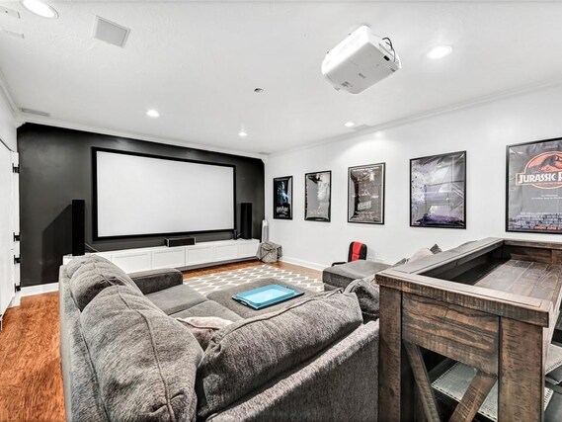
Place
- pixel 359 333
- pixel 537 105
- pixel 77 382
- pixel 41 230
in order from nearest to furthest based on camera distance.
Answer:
1. pixel 77 382
2. pixel 359 333
3. pixel 537 105
4. pixel 41 230

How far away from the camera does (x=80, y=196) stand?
4361 mm

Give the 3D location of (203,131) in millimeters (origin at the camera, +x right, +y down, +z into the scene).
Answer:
(-1339, -1377, 4635)

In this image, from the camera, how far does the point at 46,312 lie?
3.28 meters

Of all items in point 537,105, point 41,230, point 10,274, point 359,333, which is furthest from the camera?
point 41,230

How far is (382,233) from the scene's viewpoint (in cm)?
429

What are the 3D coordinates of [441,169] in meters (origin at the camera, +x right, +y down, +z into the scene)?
(2.19, -0.57, 3.58)

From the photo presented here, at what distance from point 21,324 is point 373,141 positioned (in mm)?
5234

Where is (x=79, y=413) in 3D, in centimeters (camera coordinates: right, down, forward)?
(-52, 53, 70)

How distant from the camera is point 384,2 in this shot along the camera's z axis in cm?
171

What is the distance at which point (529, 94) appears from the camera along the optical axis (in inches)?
114

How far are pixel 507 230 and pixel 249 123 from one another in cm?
365

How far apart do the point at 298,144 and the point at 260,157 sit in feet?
4.45

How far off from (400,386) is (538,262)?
155 cm

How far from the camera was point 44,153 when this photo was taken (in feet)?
13.4

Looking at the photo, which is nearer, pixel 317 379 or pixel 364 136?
pixel 317 379

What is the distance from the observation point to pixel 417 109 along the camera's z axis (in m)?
3.53

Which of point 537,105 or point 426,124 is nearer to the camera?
point 537,105

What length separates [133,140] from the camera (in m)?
4.89

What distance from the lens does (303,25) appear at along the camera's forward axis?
1910 millimetres

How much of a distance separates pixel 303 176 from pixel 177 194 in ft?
8.63

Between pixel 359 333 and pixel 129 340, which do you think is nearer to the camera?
pixel 129 340

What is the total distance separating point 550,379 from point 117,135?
18.9 ft
